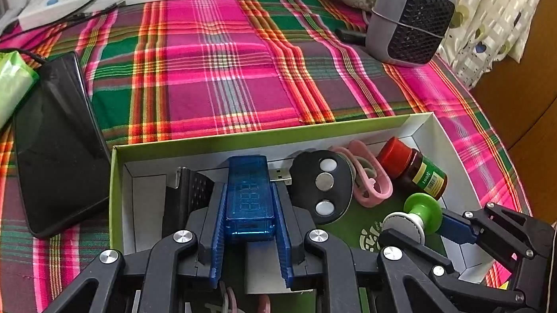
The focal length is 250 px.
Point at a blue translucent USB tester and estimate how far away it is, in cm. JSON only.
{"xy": [249, 193], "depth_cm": 10.9}
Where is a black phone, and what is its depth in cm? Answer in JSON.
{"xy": [63, 163], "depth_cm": 12.2}
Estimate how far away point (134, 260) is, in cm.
6.6
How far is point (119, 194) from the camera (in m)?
0.105
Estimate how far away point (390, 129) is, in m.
0.165
